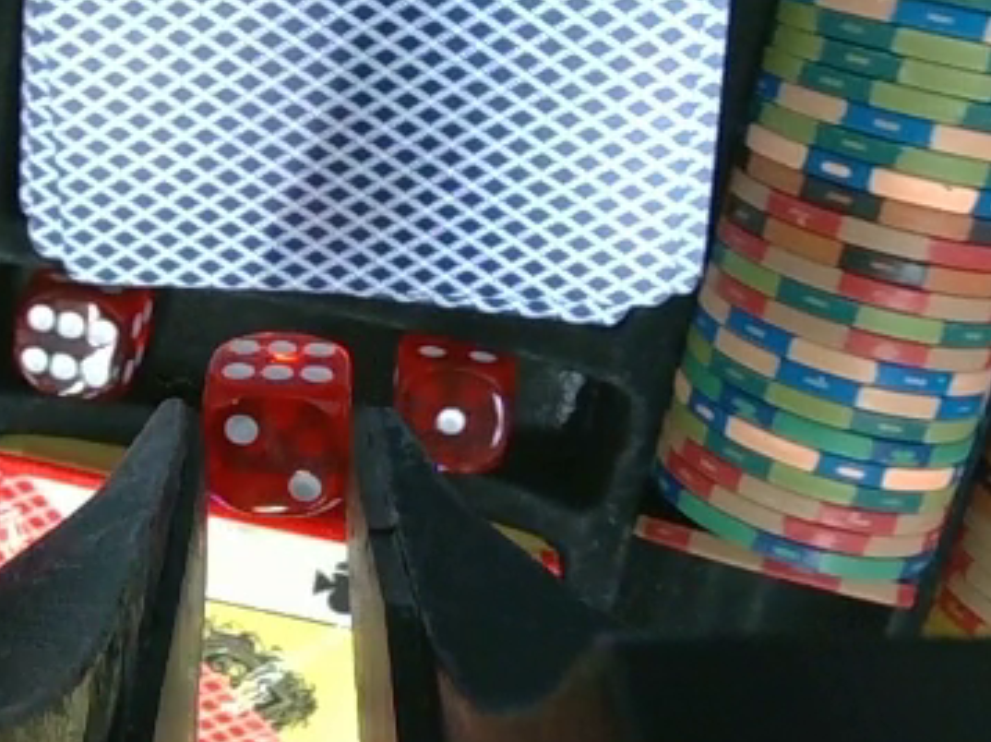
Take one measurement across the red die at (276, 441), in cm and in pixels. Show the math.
Real size ≈ 2.2 cm
Opposite edges: (276, 333), (276, 513)
Size in pixels = 513 − 333 = 180 px
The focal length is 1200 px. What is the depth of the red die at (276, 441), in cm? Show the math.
Distance from the camera = focal length × real size / size in pixels = 1200 × 2.2 / 180 = 14.7 cm
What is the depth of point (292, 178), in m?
0.17
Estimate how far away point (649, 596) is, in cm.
18.9
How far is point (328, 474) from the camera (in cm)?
14.5
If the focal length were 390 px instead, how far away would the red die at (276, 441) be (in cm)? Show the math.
Distance from the camera = focal length × real size / size in pixels = 390 × 2.2 / 180 = 4.8 cm
